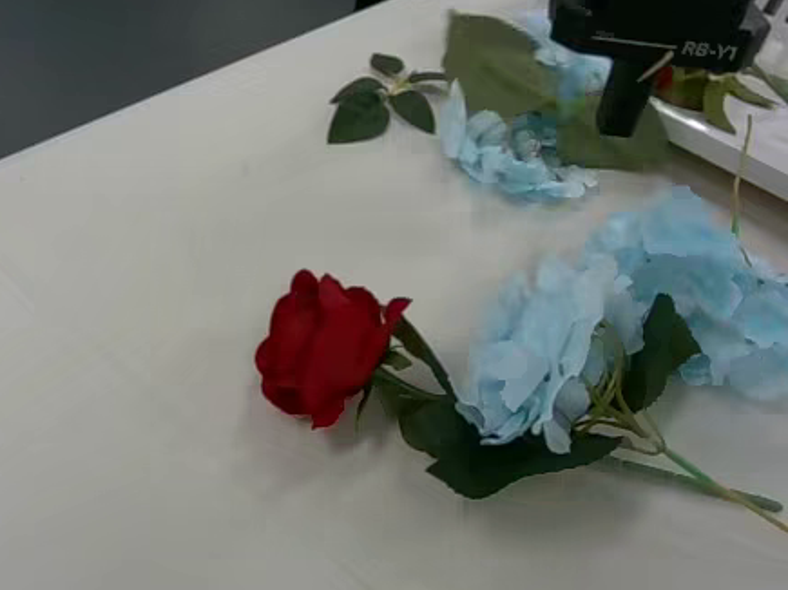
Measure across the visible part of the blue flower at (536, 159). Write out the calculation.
Real size ~ 14.2 cm
Edge pixels: (438, 123), (594, 181)
Apparent size = sqrt((594 - 438)**2 + (181 - 123)**2) = 166 px
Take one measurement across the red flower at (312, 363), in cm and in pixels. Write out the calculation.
Real size ~ 7.7 cm
Edge pixels: (288, 412), (350, 289)
Apparent size = sqrt((350 - 288)**2 + (412 - 289)**2) = 138 px
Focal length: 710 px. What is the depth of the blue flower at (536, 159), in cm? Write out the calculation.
Distance = focal length * real size / apparent size = 710 * 14.2 / 166 = 60.7 cm
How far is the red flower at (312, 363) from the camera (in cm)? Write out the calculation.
Distance = focal length * real size / apparent size = 710 * 7.7 / 138 = 39.6 cm
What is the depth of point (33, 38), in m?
2.15
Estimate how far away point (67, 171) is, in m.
0.53
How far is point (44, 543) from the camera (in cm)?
34.2
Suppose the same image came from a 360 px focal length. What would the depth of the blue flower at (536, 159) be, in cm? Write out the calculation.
Distance = focal length * real size / apparent size = 360 * 14.2 / 166 = 30.8 cm
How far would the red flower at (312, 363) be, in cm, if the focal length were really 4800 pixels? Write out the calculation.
Distance = focal length * real size / apparent size = 4800 * 7.7 / 138 = 267.8 cm
